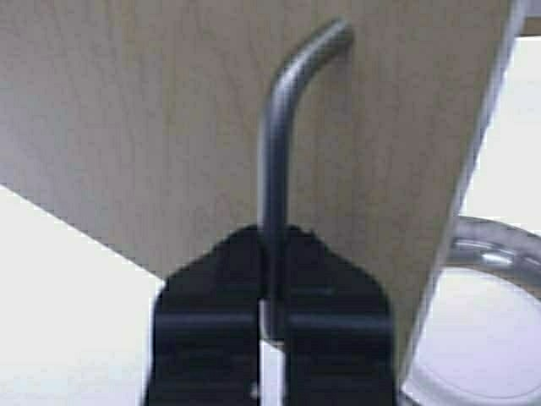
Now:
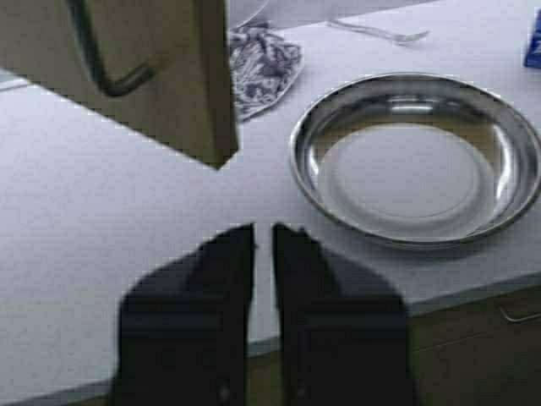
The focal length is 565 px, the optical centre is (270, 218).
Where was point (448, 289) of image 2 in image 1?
out of view
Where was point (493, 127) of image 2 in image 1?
out of view
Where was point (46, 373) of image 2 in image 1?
out of view
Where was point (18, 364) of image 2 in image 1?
out of view
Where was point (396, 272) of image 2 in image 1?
out of view
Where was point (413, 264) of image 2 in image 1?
out of view
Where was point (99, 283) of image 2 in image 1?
out of view
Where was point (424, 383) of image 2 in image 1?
out of view
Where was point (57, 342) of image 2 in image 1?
out of view
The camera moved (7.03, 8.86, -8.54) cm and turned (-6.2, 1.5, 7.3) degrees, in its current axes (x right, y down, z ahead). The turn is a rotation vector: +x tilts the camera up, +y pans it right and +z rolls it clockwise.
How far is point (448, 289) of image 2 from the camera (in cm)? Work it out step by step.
Same point in image 1: out of view, so can't triangulate
Depth ≈ 61.1 cm
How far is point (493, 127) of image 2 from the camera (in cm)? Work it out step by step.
Same point in image 1: out of view, so can't triangulate
Depth ≈ 71.7 cm
